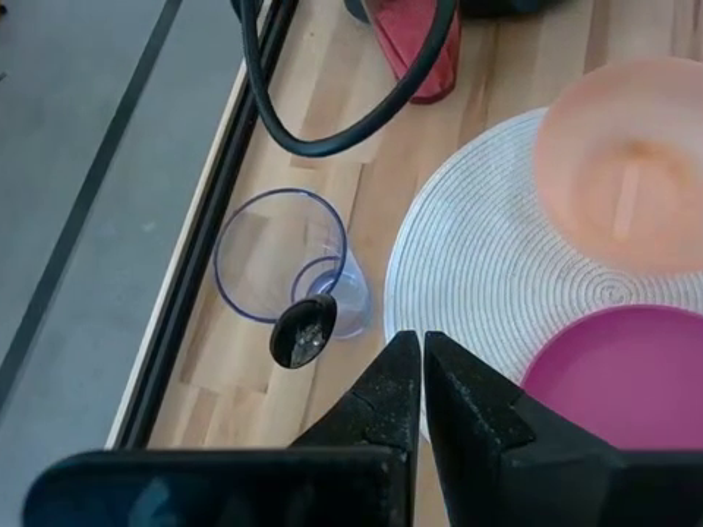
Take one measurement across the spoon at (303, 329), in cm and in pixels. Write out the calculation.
Real size ≈ 4.7 cm
Opposite edges: (279, 363), (329, 294)
Size in the image = √((329 - 279)² + (363 - 294)²) = 85 px
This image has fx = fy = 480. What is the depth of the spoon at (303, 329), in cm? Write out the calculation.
Distance from the camera = focal length · real size / size in the image = 480 · 4.7 / 85 = 26.5 cm
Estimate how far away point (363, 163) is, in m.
0.467
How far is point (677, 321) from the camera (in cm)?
35.2
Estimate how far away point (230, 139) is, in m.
0.487
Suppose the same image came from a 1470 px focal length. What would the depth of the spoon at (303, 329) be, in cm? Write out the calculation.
Distance from the camera = focal length · real size / size in the image = 1470 · 4.7 / 85 = 81.3 cm
